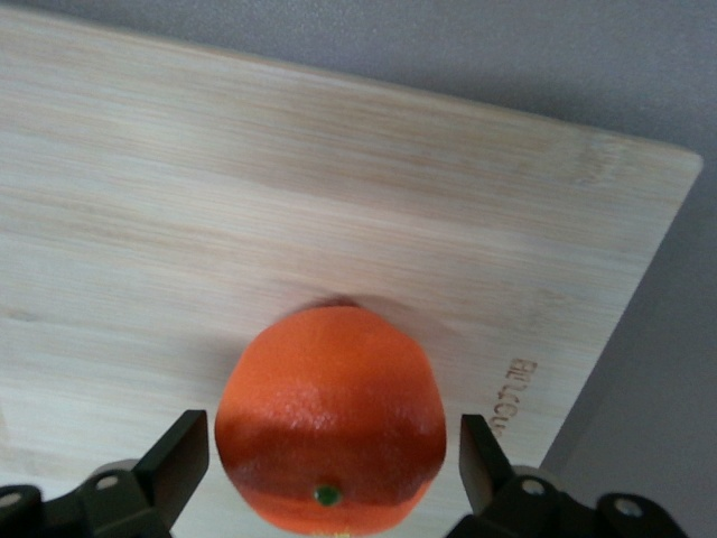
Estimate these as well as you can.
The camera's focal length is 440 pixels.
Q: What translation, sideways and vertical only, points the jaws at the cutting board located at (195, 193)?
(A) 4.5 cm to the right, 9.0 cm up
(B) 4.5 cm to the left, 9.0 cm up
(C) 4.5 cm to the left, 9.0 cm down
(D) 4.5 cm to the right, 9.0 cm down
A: B
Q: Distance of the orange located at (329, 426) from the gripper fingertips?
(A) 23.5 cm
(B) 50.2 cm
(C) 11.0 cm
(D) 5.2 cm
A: D
